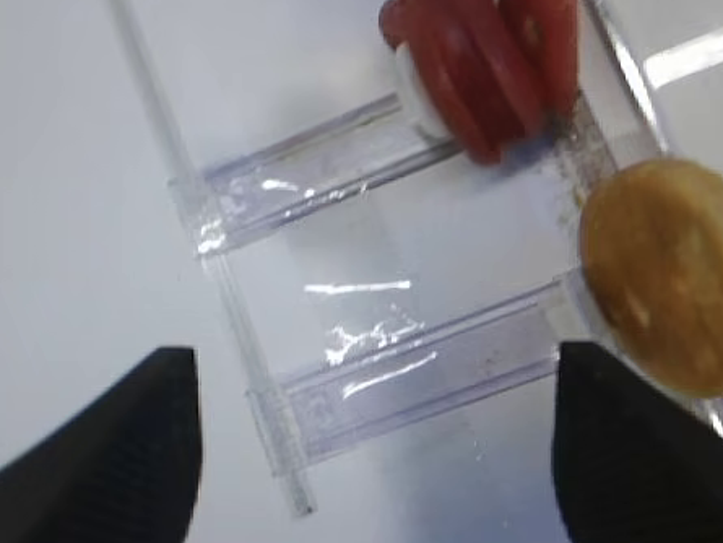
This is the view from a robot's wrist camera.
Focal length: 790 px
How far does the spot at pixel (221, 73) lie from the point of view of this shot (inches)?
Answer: 14.2 inches
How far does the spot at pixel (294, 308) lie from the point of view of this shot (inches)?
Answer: 13.9 inches
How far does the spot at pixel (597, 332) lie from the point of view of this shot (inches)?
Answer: 12.4 inches
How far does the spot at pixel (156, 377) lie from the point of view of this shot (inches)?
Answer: 4.1 inches
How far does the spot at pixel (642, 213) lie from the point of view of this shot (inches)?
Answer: 10.4 inches
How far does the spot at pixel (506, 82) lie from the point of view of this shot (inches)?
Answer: 10.7 inches
